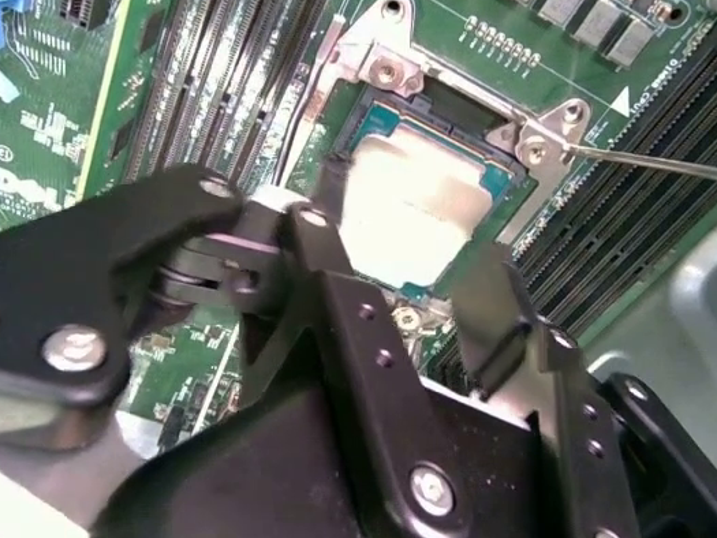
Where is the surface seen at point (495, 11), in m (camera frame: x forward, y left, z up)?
(0.130, -0.034, 0.063)

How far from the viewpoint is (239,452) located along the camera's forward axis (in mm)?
64

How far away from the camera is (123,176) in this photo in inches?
6.12

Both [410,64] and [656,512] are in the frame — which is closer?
[656,512]

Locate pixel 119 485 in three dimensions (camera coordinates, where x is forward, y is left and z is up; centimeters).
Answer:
(6.1, 2.7, -2.4)

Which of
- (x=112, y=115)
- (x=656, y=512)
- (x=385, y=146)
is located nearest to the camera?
(x=656, y=512)

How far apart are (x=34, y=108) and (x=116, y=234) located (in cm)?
9.2

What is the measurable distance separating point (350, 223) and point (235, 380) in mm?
91

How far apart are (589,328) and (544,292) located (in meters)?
0.03

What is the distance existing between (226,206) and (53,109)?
7.9 cm

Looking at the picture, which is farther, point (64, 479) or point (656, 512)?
point (656, 512)

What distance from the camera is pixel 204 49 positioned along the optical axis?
0.446ft

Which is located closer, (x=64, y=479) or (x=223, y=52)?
(x=64, y=479)

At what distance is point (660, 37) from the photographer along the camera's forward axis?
0.13 meters

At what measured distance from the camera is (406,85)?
13.9cm

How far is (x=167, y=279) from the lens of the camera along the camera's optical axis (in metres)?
0.10

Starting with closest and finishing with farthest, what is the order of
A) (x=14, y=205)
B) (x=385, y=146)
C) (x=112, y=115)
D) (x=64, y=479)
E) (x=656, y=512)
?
1. (x=64, y=479)
2. (x=656, y=512)
3. (x=112, y=115)
4. (x=385, y=146)
5. (x=14, y=205)

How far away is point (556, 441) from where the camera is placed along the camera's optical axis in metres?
0.09

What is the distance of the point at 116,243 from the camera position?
8.3cm

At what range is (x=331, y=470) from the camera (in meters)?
0.07

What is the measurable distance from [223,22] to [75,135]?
0.187 feet

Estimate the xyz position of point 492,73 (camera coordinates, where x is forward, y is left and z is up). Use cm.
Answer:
(13.9, -3.5, 5.1)

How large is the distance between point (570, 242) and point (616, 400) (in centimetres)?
6.9
